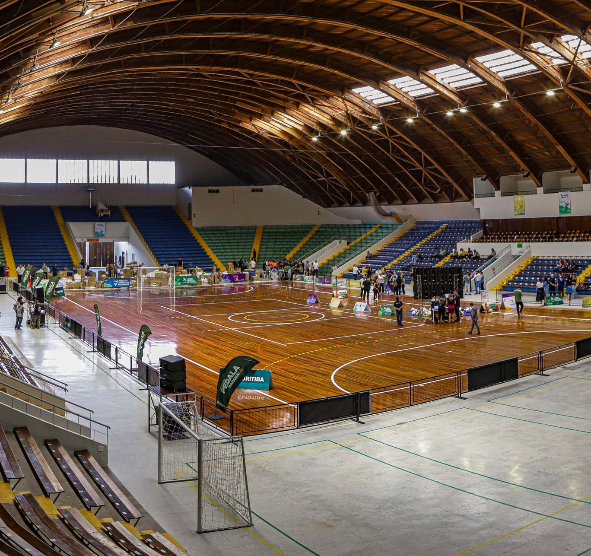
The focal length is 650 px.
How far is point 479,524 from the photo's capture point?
424 inches

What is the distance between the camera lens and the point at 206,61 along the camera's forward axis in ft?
132

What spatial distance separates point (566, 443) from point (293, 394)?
7.80 meters

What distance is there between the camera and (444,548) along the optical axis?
32.7 ft

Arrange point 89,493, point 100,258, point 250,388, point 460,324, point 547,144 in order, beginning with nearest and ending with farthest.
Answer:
point 89,493 < point 250,388 < point 460,324 < point 547,144 < point 100,258

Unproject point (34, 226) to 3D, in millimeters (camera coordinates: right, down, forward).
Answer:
(-25990, -5115, 64469)

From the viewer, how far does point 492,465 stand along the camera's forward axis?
44.0 ft

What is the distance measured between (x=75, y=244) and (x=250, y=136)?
65.8 ft

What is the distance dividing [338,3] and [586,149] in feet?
72.1

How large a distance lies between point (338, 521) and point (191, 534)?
2.49m

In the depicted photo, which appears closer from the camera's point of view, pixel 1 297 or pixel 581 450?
pixel 581 450

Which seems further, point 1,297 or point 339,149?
point 339,149

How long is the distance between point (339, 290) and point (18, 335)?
2620cm

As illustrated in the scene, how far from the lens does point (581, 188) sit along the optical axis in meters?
47.4

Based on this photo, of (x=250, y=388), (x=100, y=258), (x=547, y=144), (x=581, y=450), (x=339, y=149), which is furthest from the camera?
(x=100, y=258)

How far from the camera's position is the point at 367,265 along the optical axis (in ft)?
194

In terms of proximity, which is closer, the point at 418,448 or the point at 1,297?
the point at 418,448

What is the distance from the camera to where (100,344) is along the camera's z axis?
25.0m

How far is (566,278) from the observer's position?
42.5 metres

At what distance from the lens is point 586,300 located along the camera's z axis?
128 ft

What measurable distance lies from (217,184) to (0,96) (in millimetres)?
44296

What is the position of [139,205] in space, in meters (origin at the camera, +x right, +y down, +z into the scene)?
(-17.31, -8.00, 72.39)

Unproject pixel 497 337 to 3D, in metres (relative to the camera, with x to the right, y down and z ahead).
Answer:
(8.98, 2.69, 29.25)
